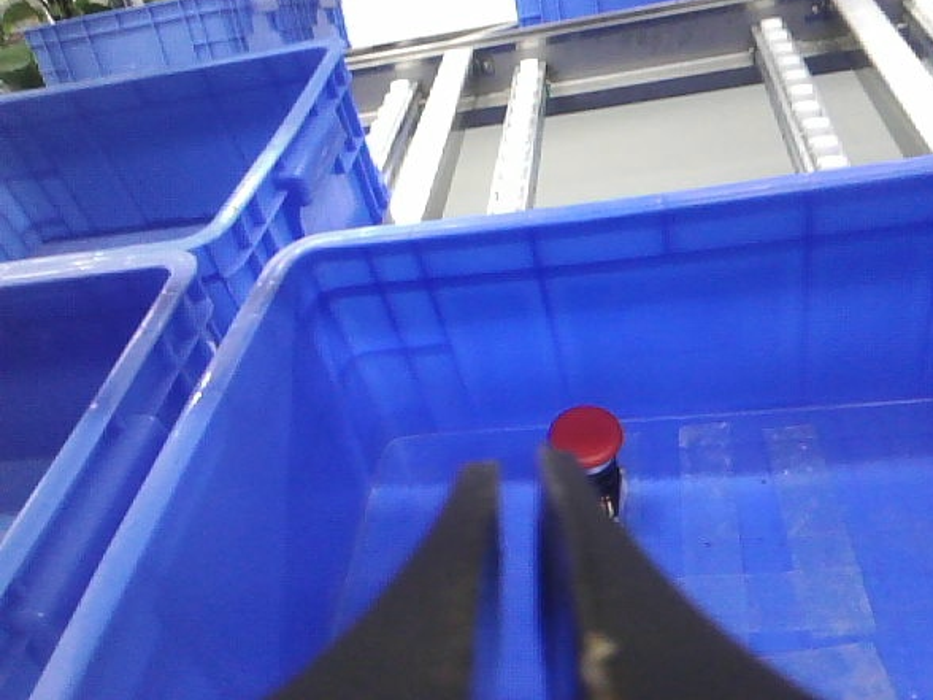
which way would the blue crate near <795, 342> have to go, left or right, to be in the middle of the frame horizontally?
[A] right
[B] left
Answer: [B] left
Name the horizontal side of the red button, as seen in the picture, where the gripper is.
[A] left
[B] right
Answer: [A] left
